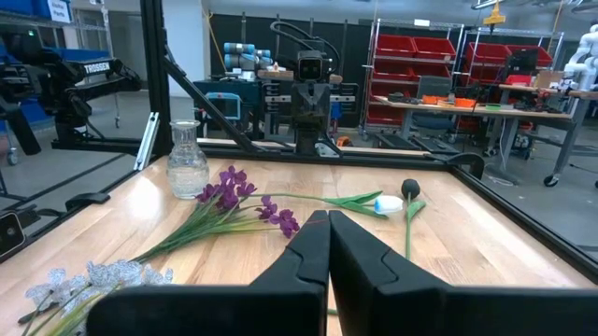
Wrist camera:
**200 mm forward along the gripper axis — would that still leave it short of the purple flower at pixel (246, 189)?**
Yes

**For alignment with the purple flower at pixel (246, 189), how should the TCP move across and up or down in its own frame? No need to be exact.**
It's 0.10 m left and 0.14 m down.

